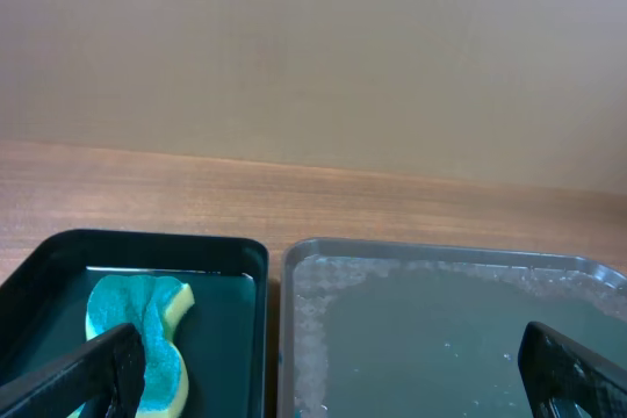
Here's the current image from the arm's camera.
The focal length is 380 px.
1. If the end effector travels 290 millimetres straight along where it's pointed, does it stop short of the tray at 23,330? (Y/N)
N
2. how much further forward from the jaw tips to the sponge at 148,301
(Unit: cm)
I'd say 14.8 centimetres.
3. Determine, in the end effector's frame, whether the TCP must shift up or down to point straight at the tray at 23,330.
You'd move down.
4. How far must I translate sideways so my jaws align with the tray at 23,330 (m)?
My estimate is 0.227 metres to the left.
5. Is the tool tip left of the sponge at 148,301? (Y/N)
N
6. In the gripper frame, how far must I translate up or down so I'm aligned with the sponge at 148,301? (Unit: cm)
It's 11.1 centimetres down.
